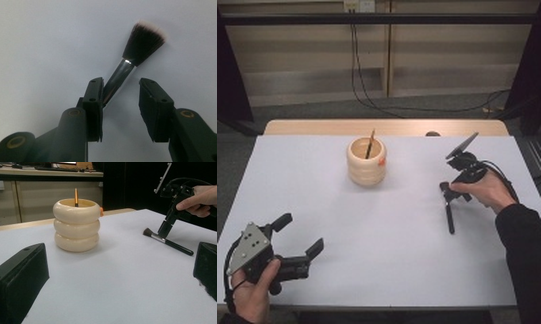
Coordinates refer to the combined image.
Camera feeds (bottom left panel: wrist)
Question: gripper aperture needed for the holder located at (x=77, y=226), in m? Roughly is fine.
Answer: 0.10 m

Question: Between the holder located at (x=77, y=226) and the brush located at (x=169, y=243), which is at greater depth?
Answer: the brush

